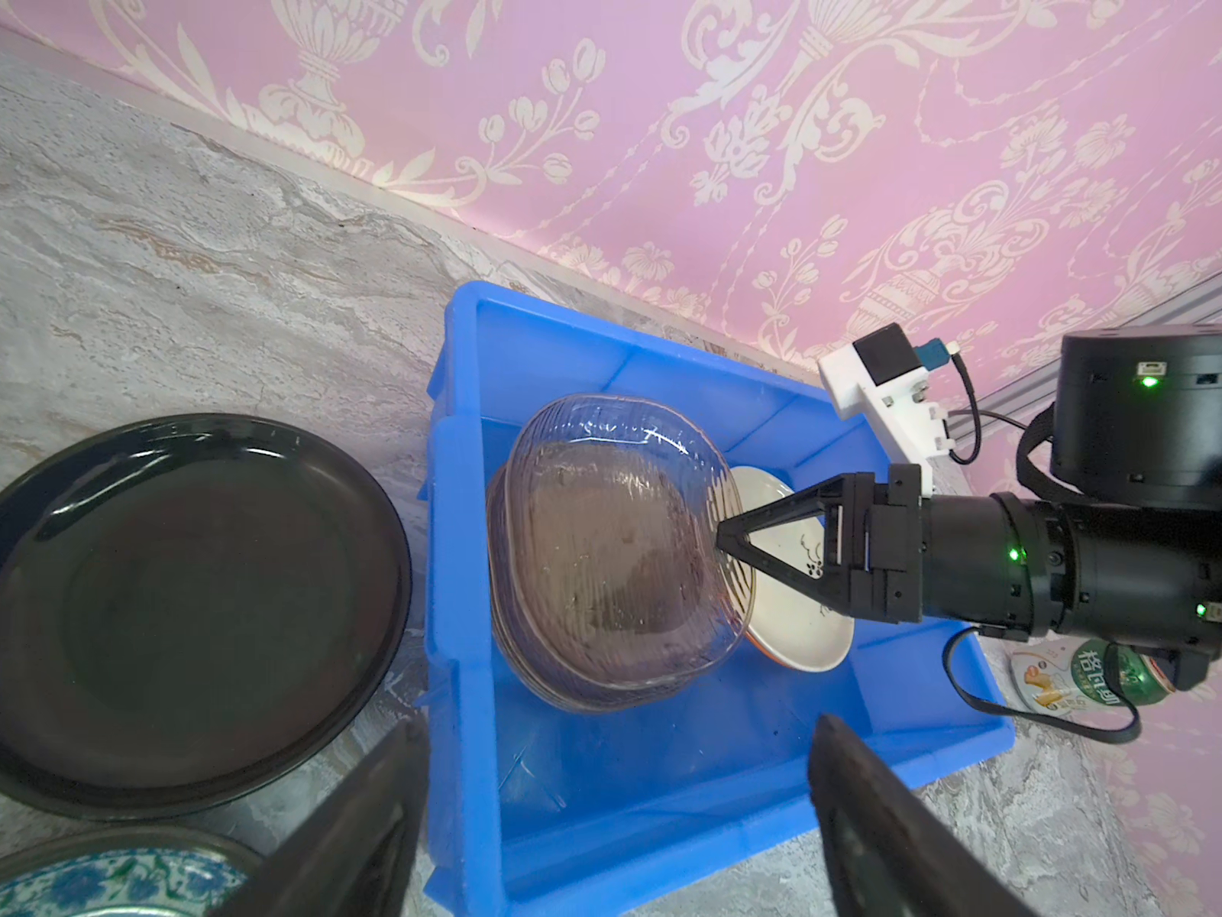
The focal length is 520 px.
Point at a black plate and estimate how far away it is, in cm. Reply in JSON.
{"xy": [164, 616], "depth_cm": 20.8}
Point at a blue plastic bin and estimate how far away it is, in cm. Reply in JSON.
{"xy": [582, 813], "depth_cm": 25.9}
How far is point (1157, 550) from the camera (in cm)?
20.5
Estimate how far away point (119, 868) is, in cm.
17.2
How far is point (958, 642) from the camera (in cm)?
34.3
